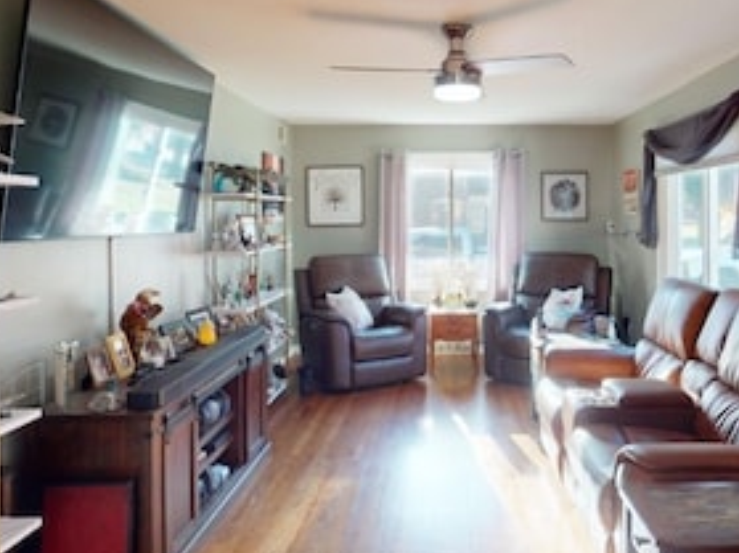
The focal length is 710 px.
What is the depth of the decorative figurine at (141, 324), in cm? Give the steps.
Opposite edges: (158, 291), (130, 350)
True size ≈ 29.3 cm
Apparent size = √((158 − 130)² + (350 − 291)²) = 65 px
Distance = focal length × true size / apparent size = 710 × 29.3 / 65 = 320.0 cm
